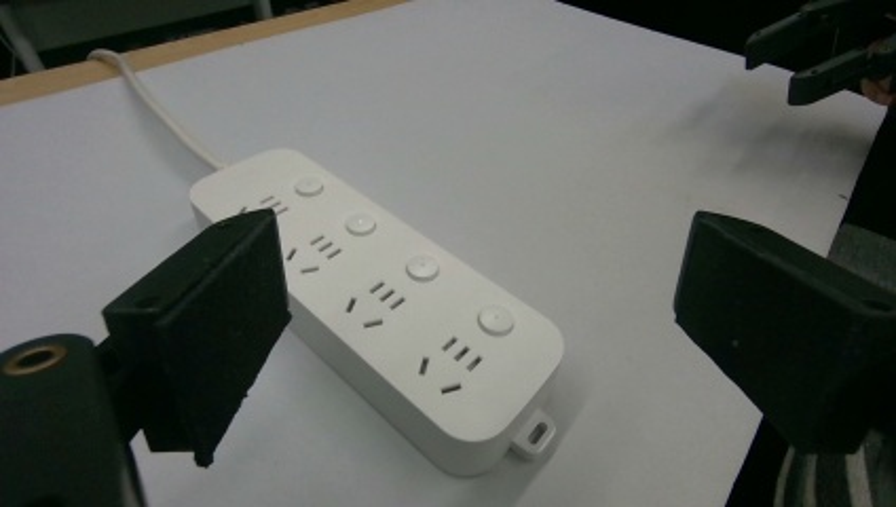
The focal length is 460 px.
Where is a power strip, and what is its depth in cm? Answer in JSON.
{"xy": [442, 349], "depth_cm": 18.2}
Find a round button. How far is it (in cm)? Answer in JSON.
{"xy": [495, 320], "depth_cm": 19.1}
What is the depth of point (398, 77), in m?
0.43
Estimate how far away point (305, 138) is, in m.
0.34
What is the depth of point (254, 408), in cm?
19.2
